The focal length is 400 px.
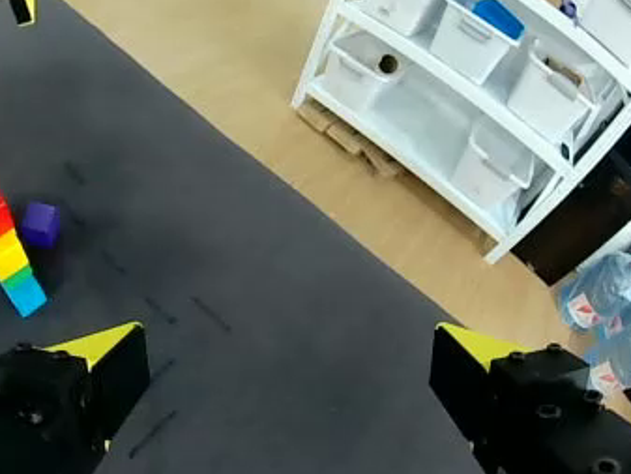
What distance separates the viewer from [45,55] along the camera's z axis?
0.455 metres

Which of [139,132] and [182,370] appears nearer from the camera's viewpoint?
[182,370]

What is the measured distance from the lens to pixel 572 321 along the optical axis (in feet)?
4.749

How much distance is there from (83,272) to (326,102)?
4.685 ft

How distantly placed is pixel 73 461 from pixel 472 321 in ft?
4.754

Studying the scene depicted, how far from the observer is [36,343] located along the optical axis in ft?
0.894

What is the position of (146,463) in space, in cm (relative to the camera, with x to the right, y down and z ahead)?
(-13.0, 18.5, 25.8)

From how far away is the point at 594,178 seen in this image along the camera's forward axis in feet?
3.964

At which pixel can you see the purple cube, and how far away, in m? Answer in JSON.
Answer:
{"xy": [38, 223], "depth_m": 0.301}

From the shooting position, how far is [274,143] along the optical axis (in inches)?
59.94

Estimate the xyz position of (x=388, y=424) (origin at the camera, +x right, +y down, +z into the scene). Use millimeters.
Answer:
(69, 180, 344)

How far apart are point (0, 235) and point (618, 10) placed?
139.6 cm

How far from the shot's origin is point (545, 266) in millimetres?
1538

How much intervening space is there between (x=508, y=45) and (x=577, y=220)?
2.468 ft

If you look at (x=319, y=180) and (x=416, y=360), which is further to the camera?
(x=319, y=180)

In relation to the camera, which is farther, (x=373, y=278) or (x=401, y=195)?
(x=401, y=195)

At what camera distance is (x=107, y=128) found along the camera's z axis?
424 mm

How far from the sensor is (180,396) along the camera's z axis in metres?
0.300
